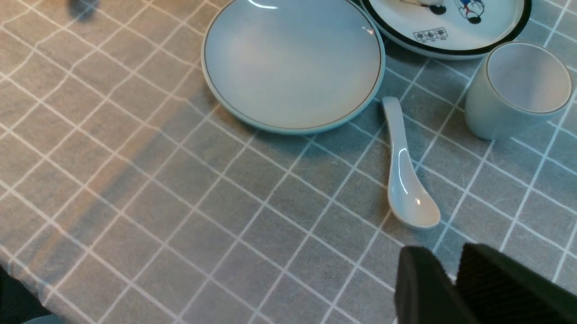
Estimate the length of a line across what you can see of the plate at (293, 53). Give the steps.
Physical span ≈ 17.9 cm
Edge pixels: (202, 67), (384, 67)
Span in the image = 384 − 202 = 182 px
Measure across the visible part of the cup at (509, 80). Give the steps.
Physical span ≈ 7.4 cm
Edge pixels: (494, 48), (531, 126)
Span in the image = √((531 − 494)² + (126 − 48)²) = 86 px
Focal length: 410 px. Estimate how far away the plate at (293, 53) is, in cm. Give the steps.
Distance from the camera = focal length × physical span / span in the image = 410 × 17.9 / 182 = 40.3 cm
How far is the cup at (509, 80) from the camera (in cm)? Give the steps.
Distance from the camera = focal length × physical span / span in the image = 410 × 7.4 / 86 = 35.3 cm
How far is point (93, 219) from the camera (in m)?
0.356
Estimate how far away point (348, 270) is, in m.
0.348
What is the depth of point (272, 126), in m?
0.379
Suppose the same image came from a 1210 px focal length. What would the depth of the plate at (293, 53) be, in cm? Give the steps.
Distance from the camera = focal length × physical span / span in the image = 1210 × 17.9 / 182 = 119.0 cm
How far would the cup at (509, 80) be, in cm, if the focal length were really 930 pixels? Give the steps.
Distance from the camera = focal length × physical span / span in the image = 930 × 7.4 / 86 = 80.0 cm
